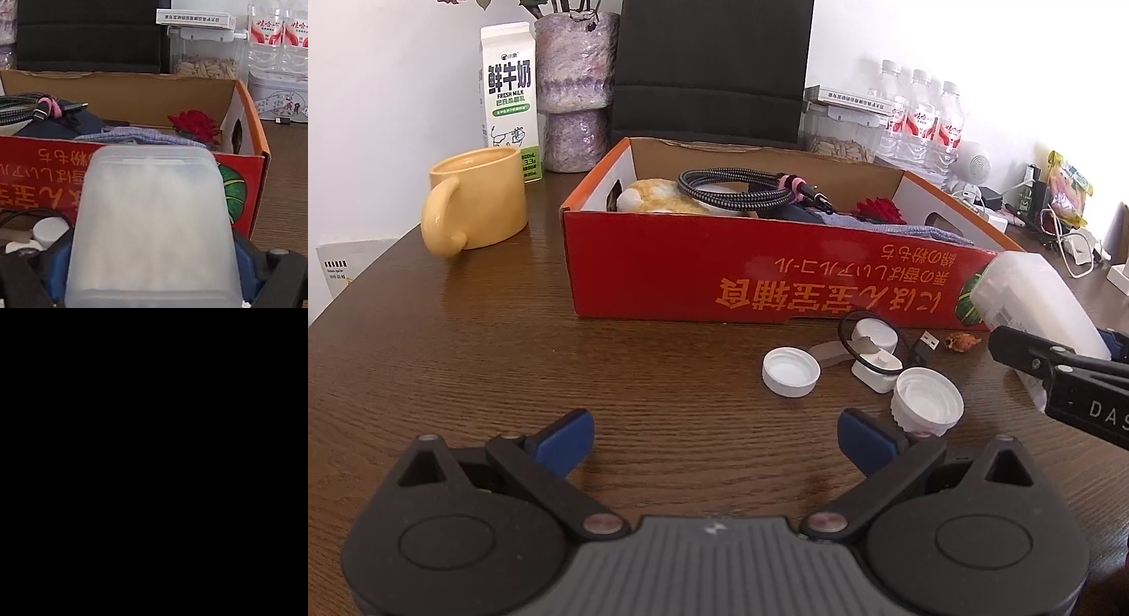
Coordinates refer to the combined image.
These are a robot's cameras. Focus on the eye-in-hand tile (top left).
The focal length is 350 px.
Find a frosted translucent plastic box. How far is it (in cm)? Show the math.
Pixel: (154, 227)
Opposite edges: (73, 239), (233, 238)
Span in the image = √((233 − 73)² + (239 − 238)²) = 160 px
Real span ≈ 5.3 cm
Distance = focal length × real span / span in the image = 350 × 5.3 / 160 = 11.6 cm
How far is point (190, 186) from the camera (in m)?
0.131
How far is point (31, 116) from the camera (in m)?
0.288
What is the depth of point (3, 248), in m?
0.213
